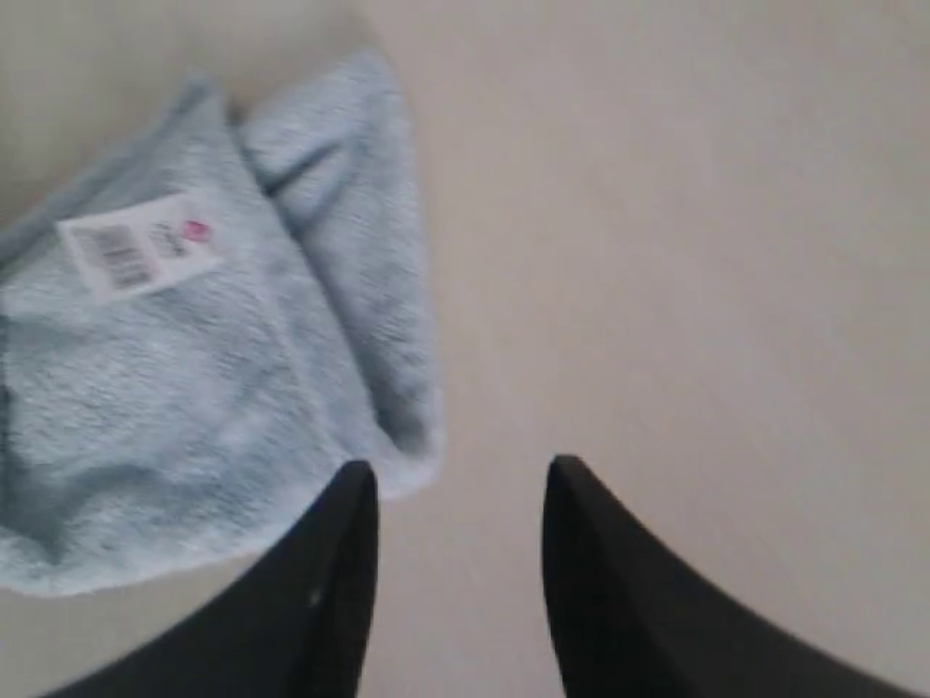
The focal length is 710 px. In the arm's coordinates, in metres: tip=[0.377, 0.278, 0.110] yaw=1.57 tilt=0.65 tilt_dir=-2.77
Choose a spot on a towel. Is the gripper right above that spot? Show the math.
Towel: pixel (191, 365)
Spot straight below the gripper: (548, 503)
Offset right in the image ≈ -0.109 m
Offset up in the image ≈ 0.042 m
Image right, in the arm's axes = (cos(yaw), sin(yaw)) = (cos(1.57), sin(1.57)) = (0.001, 1.000)
Image up, in the arm's axes = (-sin(yaw), cos(yaw)) = (-1.000, 0.001)
Move = offset right × image right + offset up × image up = -0.109 × (0.001, 1.000) + 0.042 × (-1.000, 0.001) = (-0.042, -0.109) m
Target = tip + move = (0.377, 0.278) + (-0.042, -0.109) = (0.335, 0.169) m
Length of the move = √((-0.042)² + (-0.109)²) = 0.117 m
Lined up (within 0.02 m)? 0.117 ≥ 0.02, so no
